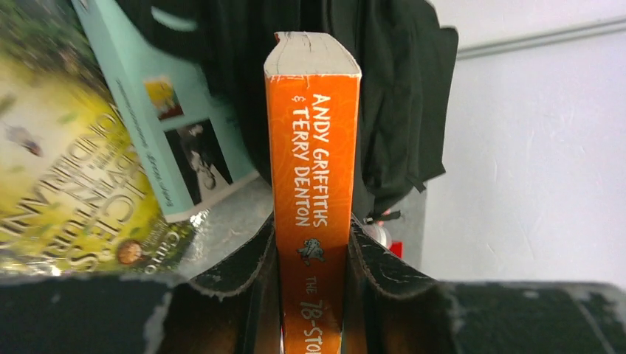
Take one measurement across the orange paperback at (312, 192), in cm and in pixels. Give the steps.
Real size: about 2.3 cm
Edges: (273, 192), (352, 192)
Size in the image = 352 - 273 = 79 px
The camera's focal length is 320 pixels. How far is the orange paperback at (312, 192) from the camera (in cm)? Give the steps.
Distance = focal length * real size / size in the image = 320 * 2.3 / 79 = 9.3 cm
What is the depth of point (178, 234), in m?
0.252
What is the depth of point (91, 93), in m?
0.199
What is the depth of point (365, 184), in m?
0.370
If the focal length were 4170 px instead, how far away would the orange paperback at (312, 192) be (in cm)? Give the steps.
Distance = focal length * real size / size in the image = 4170 * 2.3 / 79 = 121.4 cm
